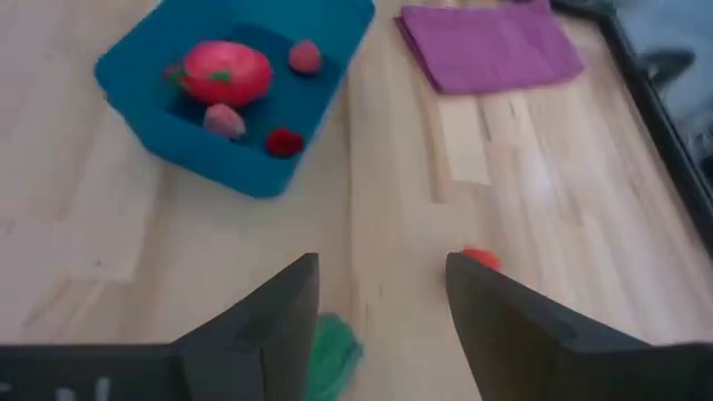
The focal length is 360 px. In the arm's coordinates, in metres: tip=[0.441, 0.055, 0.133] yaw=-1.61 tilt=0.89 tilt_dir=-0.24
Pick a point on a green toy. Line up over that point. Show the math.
Green toy: pixel (338, 350)
Where the gripper would land: (322, 328)
Error right in the picture ≈ 0.009 m
Error up in the picture ≈ -0.011 m
Picture right, in the arm's axes = (cos(yaw), sin(yaw)) = (cos(-1.61), sin(-1.61)) = (-0.039, -0.999)
Picture up, in the arm's axes = (-sin(yaw), cos(yaw)) = (0.999, -0.039)
Move = error right × picture right + error up × picture up = 0.009 × (-0.039, -0.999) + (-0.011) × (0.999, -0.039) = (-0.011, -0.009) m
Target = tip + move = (0.441, 0.055) + (-0.011, -0.009) = (0.430, 0.046) m
Length of the move = √((-0.011)² + (-0.009)²) = 0.014 m
Lined up before moving (within 0.02 m)? 0.014 < 0.02, so yes
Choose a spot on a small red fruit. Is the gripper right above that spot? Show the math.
Small red fruit: pixel (285, 143)
Where the gripper would land: (322, 328)
Error right in the picture ≈ -0.032 m
Error up in the picture ≈ 0.134 m
Picture right, in the arm's axes = (cos(yaw), sin(yaw)) = (cos(-1.61), sin(-1.61)) = (-0.039, -0.999)
Picture up, in the arm's axes = (-sin(yaw), cos(yaw)) = (0.999, -0.039)
Move = error right × picture right + error up × picture up = -0.032 × (-0.039, -0.999) + 0.134 × (0.999, -0.039) = (0.135, 0.027) m
Target = tip + move = (0.441, 0.055) + (0.135, 0.027) = (0.576, 0.082) m
Length of the move = √(0.135² + 0.027²) = 0.138 m
Lined up (within 0.02 m)? 0.138 ≥ 0.02, so no
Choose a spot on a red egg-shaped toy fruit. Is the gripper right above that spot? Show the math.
Red egg-shaped toy fruit: pixel (224, 74)
Where the gripper would land: (322, 328)
Error right in the picture ≈ -0.080 m
Error up in the picture ≈ 0.163 m
Picture right, in the arm's axes = (cos(yaw), sin(yaw)) = (cos(-1.61), sin(-1.61)) = (-0.039, -0.999)
Picture up, in the arm's axes = (-sin(yaw), cos(yaw)) = (0.999, -0.039)
Move = error right × picture right + error up × picture up = -0.080 × (-0.039, -0.999) + 0.163 × (0.999, -0.039) = (0.166, 0.074) m
Target = tip + move = (0.441, 0.055) + (0.166, 0.074) = (0.607, 0.129) m
Length of the move = √(0.166² + 0.074²) = 0.182 m
Lined up (within 0.02 m)? 0.182 ≥ 0.02, so no
